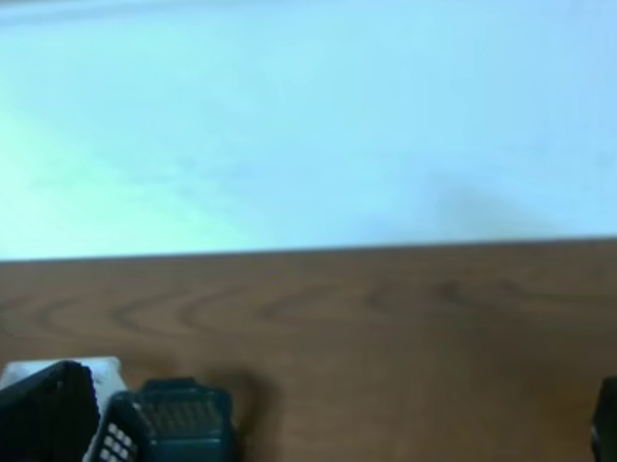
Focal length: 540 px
From where this photo was taken, how far away is point (249, 270)?
a) 74.2 cm
b) 219.6 cm
c) 127.7 cm

a

From where this photo was taken, how far away is point (407, 375)?
a) 39.2 cm
b) 59.3 cm
c) 25.9 cm

b

From where this photo was taken, how far away is point (183, 171)?
a) 46.5 cm
b) 66.5 cm

b

From where this photo was taken, how far away is point (5, 214)?
a) 234.1 cm
b) 410.8 cm
c) 76.0 cm
d) 133.4 cm

c

